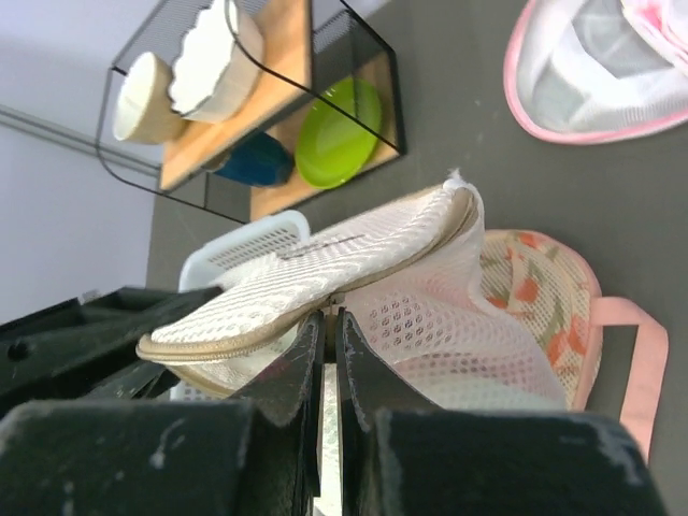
- If you measured straight from pixel 315,289 to pixel 619,244 with a ruler, what would you get? Measure in centimeters.
- roughly 30.5 cm
- If you measured straight from pixel 132,389 to pixel 399,241 with a ruler, what would you get? Measure in centimeters.
- roughly 12.9 cm
- If you measured straight from pixel 28,349 to pixel 128,332 with a ruler, what would you get? Measure in centimeters.
- roughly 3.9 cm
- So how far away from us is pixel 128,332 in this picture? Measure in centimeters.
- roughly 17.9 cm
- what depth is pixel 315,289 at
Measure in centimeters.
- roughly 15.2 cm
- What's farther from the viewpoint: pixel 619,244 or pixel 28,349?
- pixel 619,244
- How far away from the viewer does pixel 132,389 sit? Measure in centimeters.
- roughly 17.9 cm
